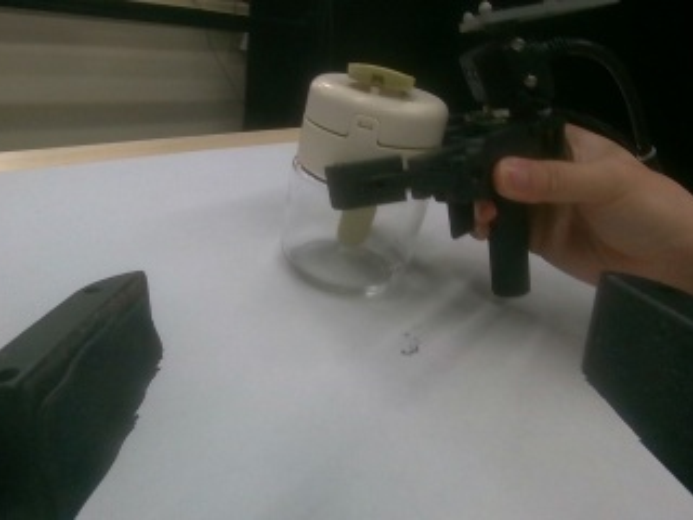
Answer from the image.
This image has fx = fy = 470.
Q: In this image, which is closer: point column 115, row 434 or point column 464, row 209? Reply in plain English.
A: Should be point column 115, row 434.
Q: Which is farther from the spot the photo was taken from, point column 44, row 96 or point column 505, row 55? Reply in plain English.
A: point column 44, row 96
Q: What's the camera depth reading for the jar near column 358, row 232, in centimeters? Reply in plain English.
A: About 26.2cm.
Q: please estimate depth for point column 466, row 276
In centimeters, please. Reply in plain English.
A: 34.0cm.
Q: Camera distance of point column 79, row 427, in centimeters? Reply in plain English.
A: Depth: 6.2cm.
